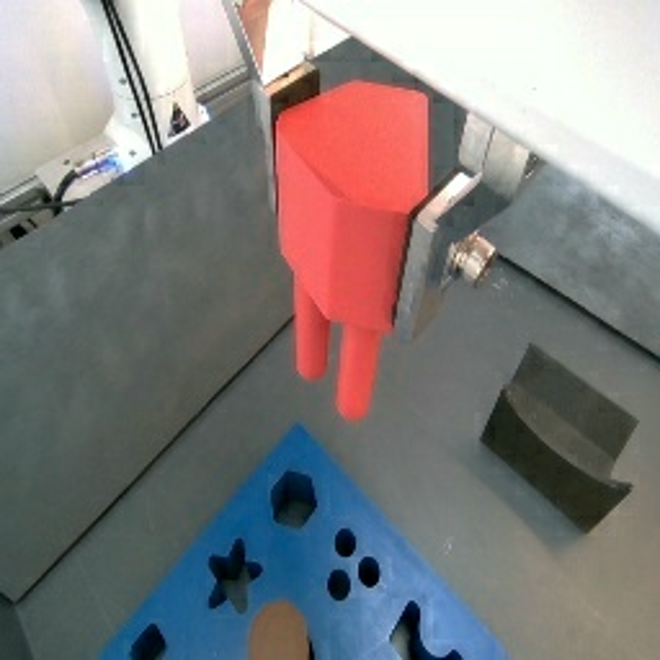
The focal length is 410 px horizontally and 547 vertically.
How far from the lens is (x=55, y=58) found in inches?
26.03

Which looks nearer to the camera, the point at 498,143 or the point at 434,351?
the point at 498,143

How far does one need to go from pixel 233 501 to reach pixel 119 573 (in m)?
0.127

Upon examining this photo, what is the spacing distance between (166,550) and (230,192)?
1.000ft

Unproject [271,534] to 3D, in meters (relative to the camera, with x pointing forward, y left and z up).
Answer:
(0.350, 0.044, -0.132)

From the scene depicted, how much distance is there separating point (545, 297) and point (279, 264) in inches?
14.54

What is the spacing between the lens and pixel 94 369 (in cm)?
38.6

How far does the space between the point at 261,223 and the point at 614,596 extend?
471 mm

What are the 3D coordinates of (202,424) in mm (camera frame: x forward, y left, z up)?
(461, 137, -78)

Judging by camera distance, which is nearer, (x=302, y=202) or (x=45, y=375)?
(x=302, y=202)

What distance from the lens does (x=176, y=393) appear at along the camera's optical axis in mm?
446

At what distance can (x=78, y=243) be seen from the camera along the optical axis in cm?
36.7

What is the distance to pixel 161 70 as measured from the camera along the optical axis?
527 millimetres

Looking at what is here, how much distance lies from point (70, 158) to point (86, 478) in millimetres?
488

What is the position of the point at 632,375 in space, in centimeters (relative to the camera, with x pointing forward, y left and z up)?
(49.5, -38.5, -3.9)

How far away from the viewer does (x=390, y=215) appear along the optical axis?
4.58 inches

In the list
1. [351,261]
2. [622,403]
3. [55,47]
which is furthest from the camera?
[55,47]

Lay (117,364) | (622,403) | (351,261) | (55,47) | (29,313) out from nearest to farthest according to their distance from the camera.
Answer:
(351,261), (29,313), (117,364), (622,403), (55,47)

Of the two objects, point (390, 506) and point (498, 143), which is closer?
point (498, 143)

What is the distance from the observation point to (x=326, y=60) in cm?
56.5

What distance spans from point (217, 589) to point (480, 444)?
295 millimetres

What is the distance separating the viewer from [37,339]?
1.127 feet

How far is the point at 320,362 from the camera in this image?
199 millimetres
